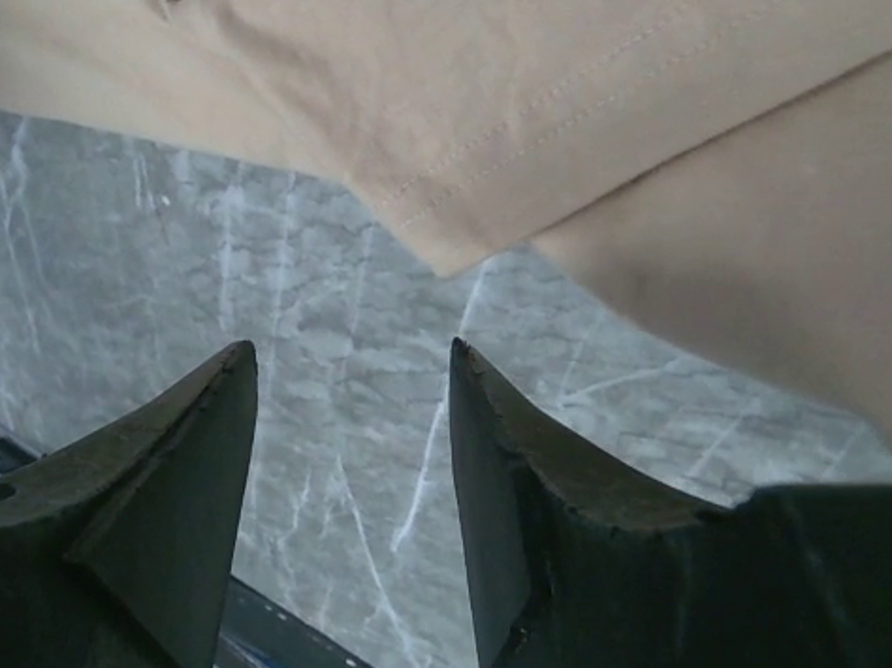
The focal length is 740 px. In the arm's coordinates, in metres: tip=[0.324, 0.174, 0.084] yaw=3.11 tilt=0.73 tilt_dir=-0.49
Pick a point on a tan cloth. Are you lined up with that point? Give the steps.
Tan cloth: at (480, 21)
Going straight down, the gripper lands at: (524, 226)
Offset right in the picture ≈ -0.003 m
Offset up in the picture ≈ 0.057 m
Picture right, in the arm's axes = (cos(yaw), sin(yaw)) = (cos(3.11), sin(3.11)) = (-1.000, 0.032)
Picture up, in the arm's axes = (-sin(yaw), cos(yaw)) = (-0.032, -1.000)
Move = offset right × picture right + offset up × picture up = -0.003 × (-1.000, 0.032) + 0.057 × (-0.032, -1.000) = (0.001, -0.057) m
New position = tip + move = (0.324, 0.174) + (0.001, -0.057) = (0.325, 0.117) m
Length of the move = √(0.001² + (-0.057)²) = 0.057 m
Lined up (within 0.02 m)? 0.057 ≥ 0.02, so no
